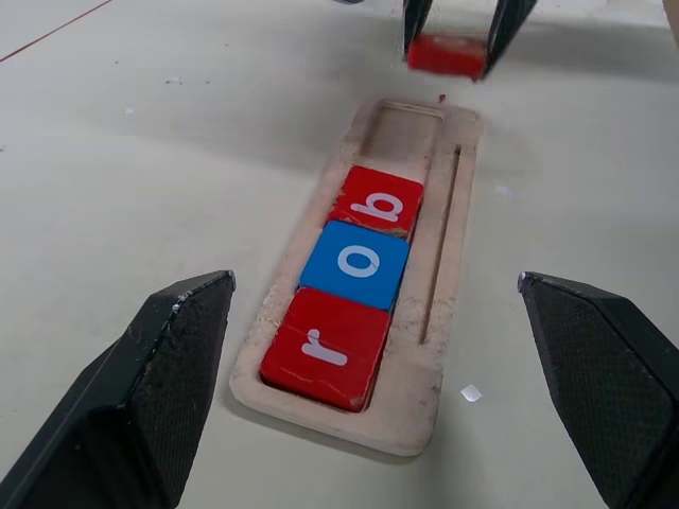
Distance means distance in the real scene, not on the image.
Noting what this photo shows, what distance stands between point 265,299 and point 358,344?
37 millimetres

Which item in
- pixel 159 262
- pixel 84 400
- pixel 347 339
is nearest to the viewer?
pixel 84 400

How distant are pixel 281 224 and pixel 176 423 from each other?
110mm

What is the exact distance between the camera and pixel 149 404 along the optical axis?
0.06 meters

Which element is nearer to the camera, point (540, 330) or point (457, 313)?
point (540, 330)

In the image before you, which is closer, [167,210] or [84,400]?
[84,400]

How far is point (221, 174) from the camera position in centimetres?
18.9

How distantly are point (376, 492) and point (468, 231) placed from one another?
10.4 centimetres

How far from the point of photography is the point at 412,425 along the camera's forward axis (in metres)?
0.12

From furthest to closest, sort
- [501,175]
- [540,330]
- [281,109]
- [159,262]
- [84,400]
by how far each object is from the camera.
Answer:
[281,109] → [501,175] → [159,262] → [540,330] → [84,400]

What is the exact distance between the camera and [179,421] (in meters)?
0.07

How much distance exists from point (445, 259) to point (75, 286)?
13.5 cm

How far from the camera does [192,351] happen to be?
7.7 centimetres

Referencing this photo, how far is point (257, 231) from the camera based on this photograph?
6.64 inches

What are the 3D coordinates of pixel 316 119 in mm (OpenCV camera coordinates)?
(-11, -71, 217)

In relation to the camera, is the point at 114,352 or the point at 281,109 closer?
the point at 114,352

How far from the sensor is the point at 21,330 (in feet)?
0.46

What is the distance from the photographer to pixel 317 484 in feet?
0.37

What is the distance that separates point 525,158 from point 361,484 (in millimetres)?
165

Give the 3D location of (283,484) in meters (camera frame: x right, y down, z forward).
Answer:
(-0.015, 0.062, 0.113)

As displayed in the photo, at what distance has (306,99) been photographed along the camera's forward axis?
0.750 ft

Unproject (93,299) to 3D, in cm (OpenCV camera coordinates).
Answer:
(-8.7, 1.6, 14.8)

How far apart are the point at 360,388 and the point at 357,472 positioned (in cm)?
2.2
